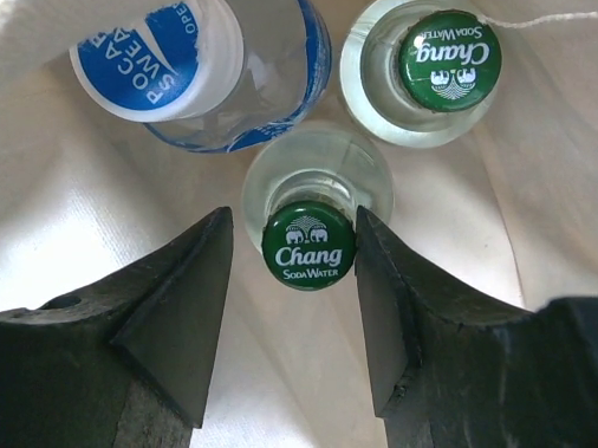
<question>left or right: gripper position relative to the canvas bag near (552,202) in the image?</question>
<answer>left</answer>
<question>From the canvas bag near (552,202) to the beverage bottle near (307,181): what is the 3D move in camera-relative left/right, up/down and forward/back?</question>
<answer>left: 0.123 metres / up: 0.014 metres / back: 0.080 metres</answer>
